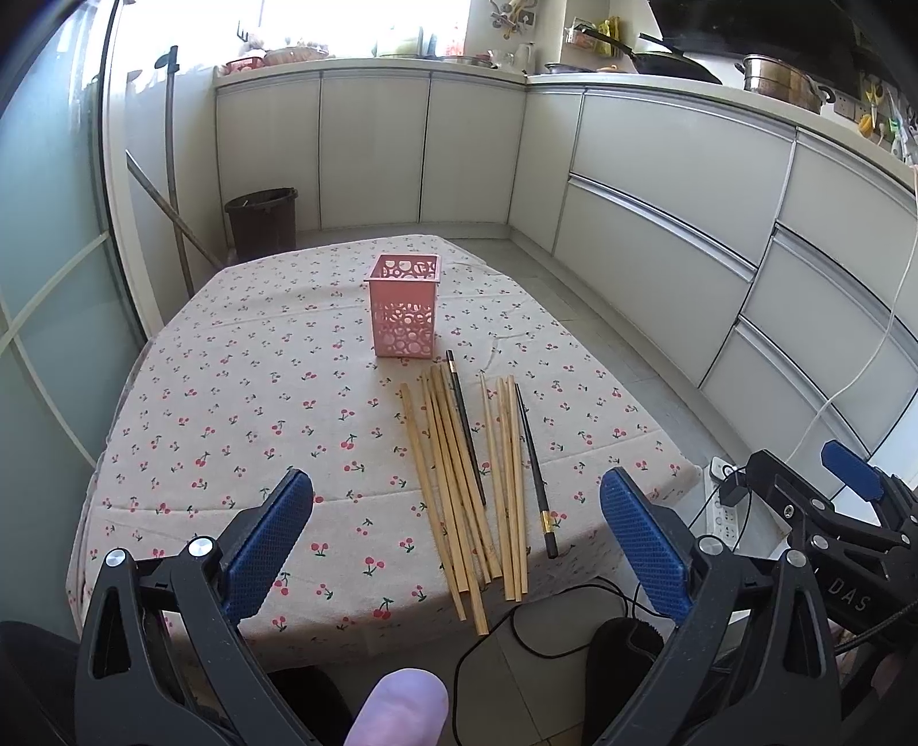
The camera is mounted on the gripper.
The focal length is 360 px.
Q: open gripper how much for the pink perforated holder? Use mm. Number only.
A: 69
Q: Quick one: depth of the pink perforated holder? Use mm. Number only.
A: 342
Q: How much length does the pink perforated holder have? Use mm. Number only.
A: 122
Q: Need to know the nearer one: the dark bin or the bamboo chopstick at (406, 395).
A: bamboo chopstick
